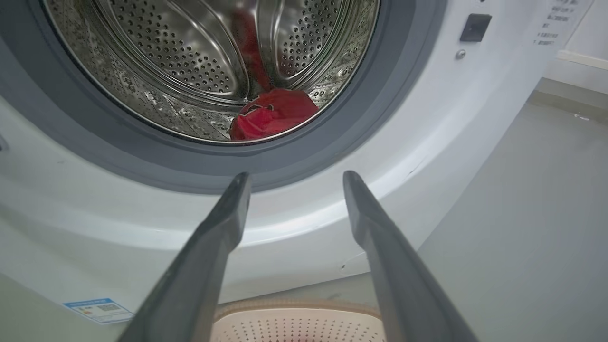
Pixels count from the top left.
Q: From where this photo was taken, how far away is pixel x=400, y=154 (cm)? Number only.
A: 27.7
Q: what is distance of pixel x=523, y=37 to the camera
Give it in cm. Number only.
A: 18.7
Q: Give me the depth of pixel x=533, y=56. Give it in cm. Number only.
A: 20.0
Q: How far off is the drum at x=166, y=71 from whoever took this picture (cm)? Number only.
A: 52.8
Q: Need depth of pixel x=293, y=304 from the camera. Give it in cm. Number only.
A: 32.4
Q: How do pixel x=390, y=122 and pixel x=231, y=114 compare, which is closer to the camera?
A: pixel x=390, y=122
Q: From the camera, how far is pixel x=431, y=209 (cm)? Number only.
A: 34.9
